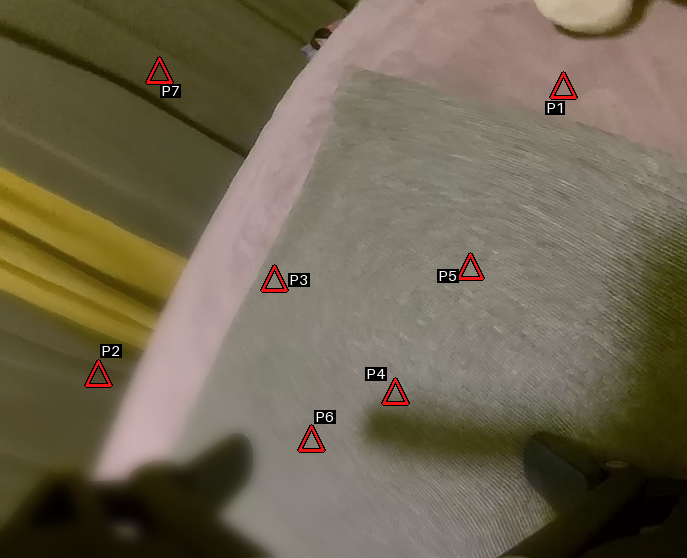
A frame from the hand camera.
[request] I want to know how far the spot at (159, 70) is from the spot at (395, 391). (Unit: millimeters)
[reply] 1086
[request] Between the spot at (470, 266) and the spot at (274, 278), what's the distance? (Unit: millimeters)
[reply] 135
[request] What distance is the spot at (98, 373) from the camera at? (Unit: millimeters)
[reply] 1198
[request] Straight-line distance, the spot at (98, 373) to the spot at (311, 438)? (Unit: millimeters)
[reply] 1271
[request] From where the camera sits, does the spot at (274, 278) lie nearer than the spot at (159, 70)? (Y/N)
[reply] Y.
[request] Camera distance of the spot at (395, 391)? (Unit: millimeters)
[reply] 170
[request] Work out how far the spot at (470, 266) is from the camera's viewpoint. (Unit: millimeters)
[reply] 169
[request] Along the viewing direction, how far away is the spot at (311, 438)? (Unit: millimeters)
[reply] 194
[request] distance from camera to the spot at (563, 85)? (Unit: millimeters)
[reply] 178
